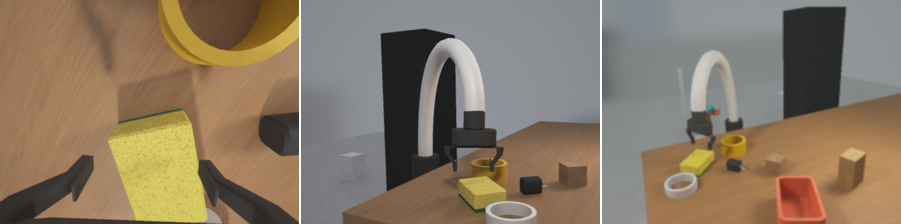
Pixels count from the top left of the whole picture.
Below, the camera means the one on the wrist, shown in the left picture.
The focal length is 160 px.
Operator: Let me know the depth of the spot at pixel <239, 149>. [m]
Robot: The distance from the camera to the spot at pixel <239, 149> is 0.171 m.
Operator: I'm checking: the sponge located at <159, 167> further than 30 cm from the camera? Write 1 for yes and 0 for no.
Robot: 0
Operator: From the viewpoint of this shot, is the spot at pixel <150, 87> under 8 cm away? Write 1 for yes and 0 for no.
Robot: 0
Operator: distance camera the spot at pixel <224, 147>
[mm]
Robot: The distance between the lens and the spot at pixel <224, 147> is 171 mm.
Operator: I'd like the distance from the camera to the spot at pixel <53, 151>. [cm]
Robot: From the lens, the spot at pixel <53, 151> is about 18.1 cm away.
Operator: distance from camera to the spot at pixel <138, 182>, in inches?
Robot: Measured from the camera, the spot at pixel <138, 182> is 5.6 in away.
